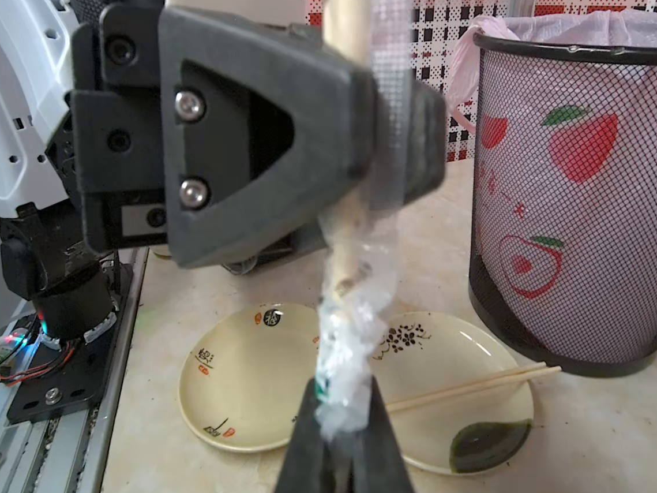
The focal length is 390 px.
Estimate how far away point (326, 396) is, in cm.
8.0
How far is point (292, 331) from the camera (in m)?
0.405
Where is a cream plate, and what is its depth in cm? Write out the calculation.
Location: (247, 372)
Endpoints: (231, 450), (260, 305)
Size in pixels = √((260 - 231)² + (450 - 305)²) = 148 px
Real size ≈ 14.2 cm
Distance from the camera = focal length × real size / size in pixels = 390 × 14.2 / 148 = 37.4 cm
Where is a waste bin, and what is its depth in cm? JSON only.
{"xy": [619, 138], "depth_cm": 26.8}
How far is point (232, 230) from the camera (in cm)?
9.1
